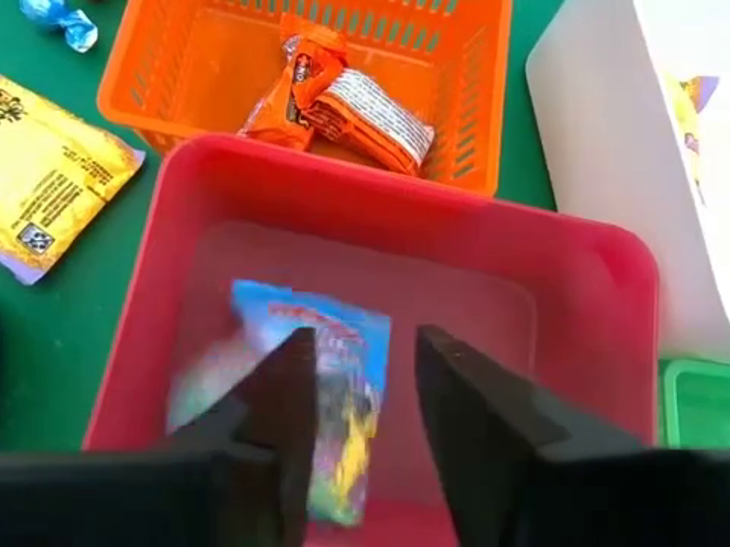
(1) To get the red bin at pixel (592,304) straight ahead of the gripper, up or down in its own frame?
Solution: down
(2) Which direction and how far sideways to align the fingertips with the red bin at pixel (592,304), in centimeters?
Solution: 10.6cm to the right
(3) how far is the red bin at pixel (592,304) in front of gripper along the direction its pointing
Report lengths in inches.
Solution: approx. 3.7in
